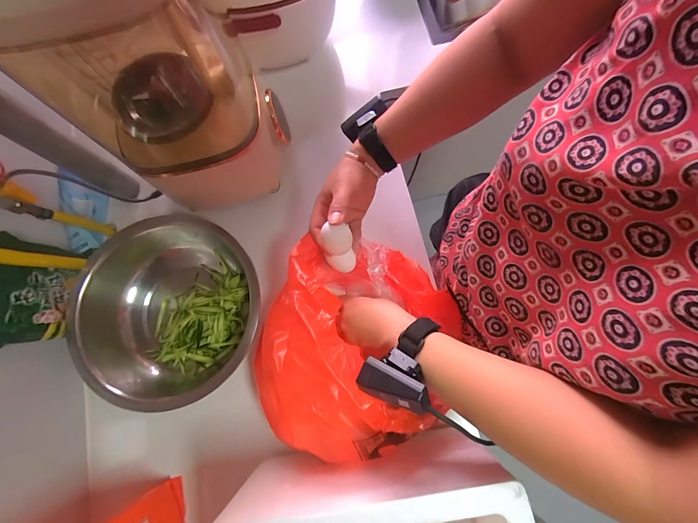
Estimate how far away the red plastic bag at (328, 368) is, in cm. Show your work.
Edge pixels: (384, 245), (321, 459)
True size ~ 29.5 cm
Size in pixels = sqrt((384 - 321)**2 + (459 - 245)**2) = 223 px
Focal length ~ 320 px
Distance from the camera = focal length * true size / size in pixels = 320 * 29.5 / 223 = 42.3 cm
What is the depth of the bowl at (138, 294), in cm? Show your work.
Edge pixels: (162, 215), (162, 412)
True size ~ 31.4 cm
Size in pixels = 412 - 215 = 197 px
Distance from the camera = focal length * true size / size in pixels = 320 * 31.4 / 197 = 51.0 cm
